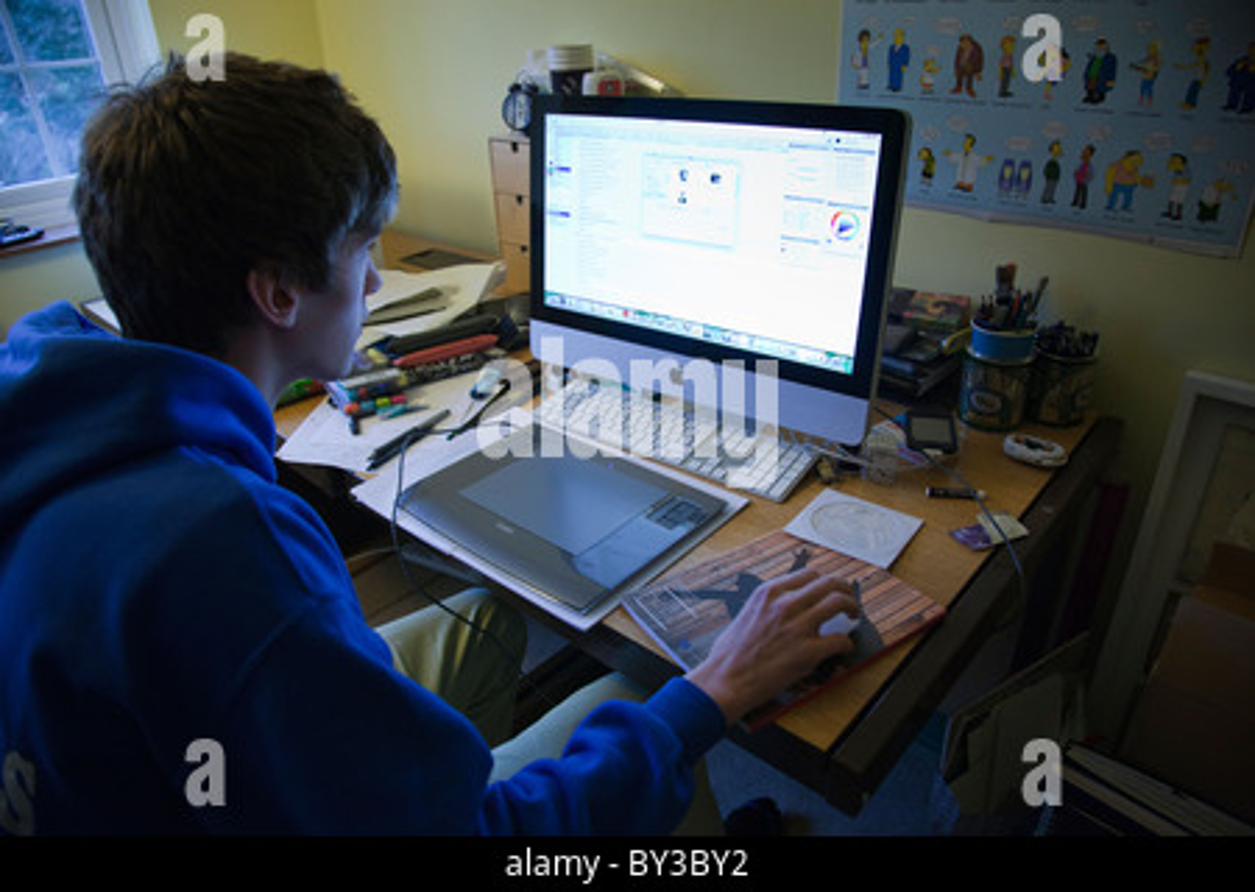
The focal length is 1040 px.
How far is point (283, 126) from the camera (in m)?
0.920
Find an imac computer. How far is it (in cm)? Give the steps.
Location: (718, 252)
Opposite edges: (534, 190), (885, 305)
Size in the image = √((885 - 534)² + (305 - 190)²) = 369 px
True size ≈ 44.8 cm
Distance = focal length · true size / size in the image = 1040 · 44.8 / 369 = 126.3 cm
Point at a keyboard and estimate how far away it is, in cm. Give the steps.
Location: (679, 436)
Opposite edges: (545, 400), (804, 475)
Size in the image = √((804 - 545)² + (475 - 400)²) = 270 px
True size ≈ 35.7 cm
Distance = focal length · true size / size in the image = 1040 · 35.7 / 270 = 137.5 cm
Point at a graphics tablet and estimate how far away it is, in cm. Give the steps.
Location: (561, 514)
Opposite edges: (402, 497), (712, 525)
Size in the image = √((712 - 402)² + (525 - 497)²) = 311 px
True size ≈ 36.1 cm
Distance = focal length · true size / size in the image = 1040 · 36.1 / 311 = 120.7 cm
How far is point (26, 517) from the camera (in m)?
0.830
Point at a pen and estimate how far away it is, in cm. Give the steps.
Location: (405, 441)
Opposite edges: (366, 466), (447, 411)
Size in the image = √((447 - 366)² + (466 - 411)²) = 98 px
True size ≈ 13.0 cm
Distance = focal length · true size / size in the image = 1040 · 13.0 / 98 = 138.0 cm
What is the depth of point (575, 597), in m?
1.083
